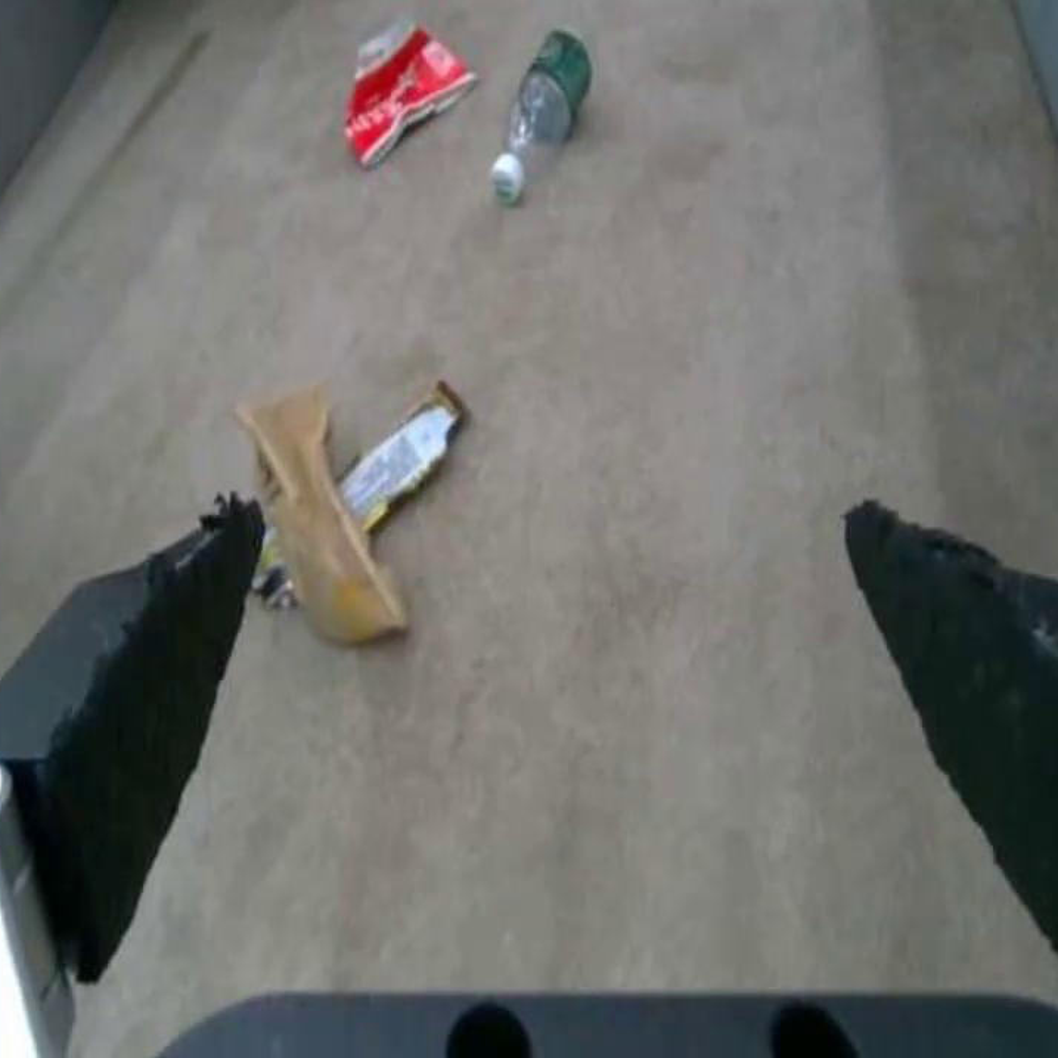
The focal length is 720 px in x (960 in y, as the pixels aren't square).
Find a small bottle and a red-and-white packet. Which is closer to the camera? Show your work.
Small bottle: pixel (543, 112), depth ≈ 70.9 cm
Red-and-white packet: pixel (406, 92), depth ≈ 84.4 cm
Compare the depths: 70.9 < 84.4
Answer: small bottle
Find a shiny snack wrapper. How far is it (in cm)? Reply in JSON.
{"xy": [393, 462], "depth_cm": 55.1}
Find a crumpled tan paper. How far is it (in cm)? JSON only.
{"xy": [315, 521], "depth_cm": 47.9}
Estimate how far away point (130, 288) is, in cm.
81.5
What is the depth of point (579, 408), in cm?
55.5
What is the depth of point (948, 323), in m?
0.510
